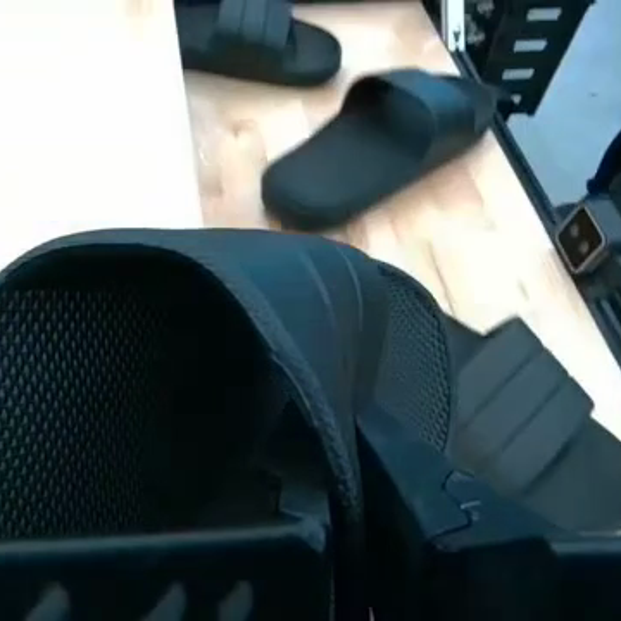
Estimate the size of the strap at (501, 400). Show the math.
True span ≈ 7.9 cm
Edge pixels: (466, 365), (557, 455)
Span in pixels = √((557 − 466)² + (455 − 365)²) = 128 px
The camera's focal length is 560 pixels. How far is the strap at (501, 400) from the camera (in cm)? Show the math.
Distance = focal length × true span ÷ span in pixels = 560 × 7.9 ÷ 128 = 34.6 cm
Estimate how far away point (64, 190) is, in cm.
30.6
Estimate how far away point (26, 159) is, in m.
0.319
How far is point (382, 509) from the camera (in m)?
0.075
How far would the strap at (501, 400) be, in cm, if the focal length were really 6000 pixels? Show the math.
Distance = focal length × true span ÷ span in pixels = 6000 × 7.9 ÷ 128 = 370.3 cm
